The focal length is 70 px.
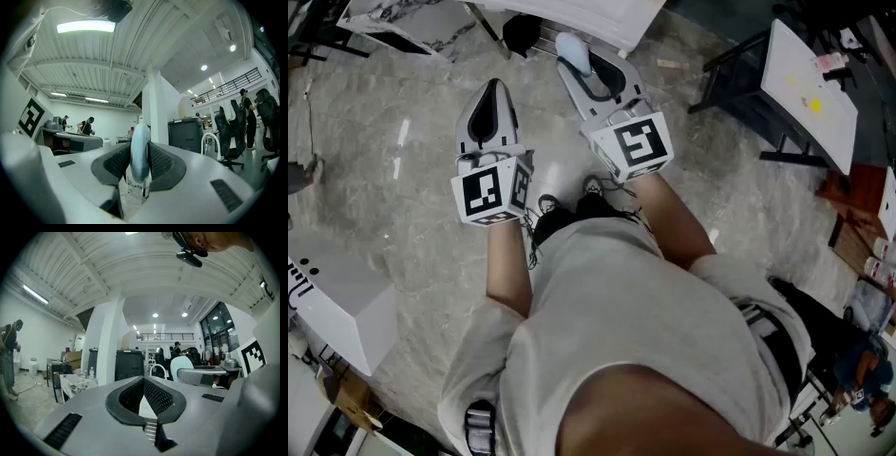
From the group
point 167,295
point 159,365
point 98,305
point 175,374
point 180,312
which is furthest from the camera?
point 180,312

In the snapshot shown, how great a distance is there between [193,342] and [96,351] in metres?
7.944

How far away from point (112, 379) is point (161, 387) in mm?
1249

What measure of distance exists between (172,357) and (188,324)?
7.021m

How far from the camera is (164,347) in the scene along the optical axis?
1383 mm

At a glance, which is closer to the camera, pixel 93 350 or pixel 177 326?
pixel 93 350

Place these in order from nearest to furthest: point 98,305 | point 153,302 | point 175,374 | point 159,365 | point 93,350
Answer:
point 175,374 < point 159,365 < point 93,350 < point 98,305 < point 153,302

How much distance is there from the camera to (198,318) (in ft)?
17.263

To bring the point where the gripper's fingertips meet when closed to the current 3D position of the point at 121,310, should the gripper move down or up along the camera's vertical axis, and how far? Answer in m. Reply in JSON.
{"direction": "up", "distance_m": 0.789}

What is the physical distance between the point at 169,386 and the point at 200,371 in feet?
0.269

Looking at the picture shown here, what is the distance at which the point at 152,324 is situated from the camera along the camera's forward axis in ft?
21.912

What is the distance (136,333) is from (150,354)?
4037mm

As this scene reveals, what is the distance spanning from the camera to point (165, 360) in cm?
135.9

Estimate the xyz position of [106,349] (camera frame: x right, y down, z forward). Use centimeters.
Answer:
(-58.5, 10.3, 97.1)

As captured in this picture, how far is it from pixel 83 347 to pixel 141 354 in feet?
4.816

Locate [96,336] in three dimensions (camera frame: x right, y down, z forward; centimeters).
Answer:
(-122.9, -17.9, 156.0)

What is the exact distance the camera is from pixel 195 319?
5509 millimetres

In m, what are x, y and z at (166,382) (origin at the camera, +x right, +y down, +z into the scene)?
(0.032, 0.054, 0.079)

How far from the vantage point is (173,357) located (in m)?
1.334

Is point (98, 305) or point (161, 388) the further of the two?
point (98, 305)

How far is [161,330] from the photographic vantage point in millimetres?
6753

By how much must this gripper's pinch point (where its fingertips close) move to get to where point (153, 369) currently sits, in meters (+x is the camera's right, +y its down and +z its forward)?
(0.291, 0.681, 1.634)

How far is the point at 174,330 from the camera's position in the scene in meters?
6.599

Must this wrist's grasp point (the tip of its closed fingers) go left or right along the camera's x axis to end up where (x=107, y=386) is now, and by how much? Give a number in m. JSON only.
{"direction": "left", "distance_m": 0.053}

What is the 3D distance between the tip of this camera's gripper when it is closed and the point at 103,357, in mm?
1064

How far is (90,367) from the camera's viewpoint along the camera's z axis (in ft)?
3.959

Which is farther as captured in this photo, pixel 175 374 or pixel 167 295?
pixel 167 295
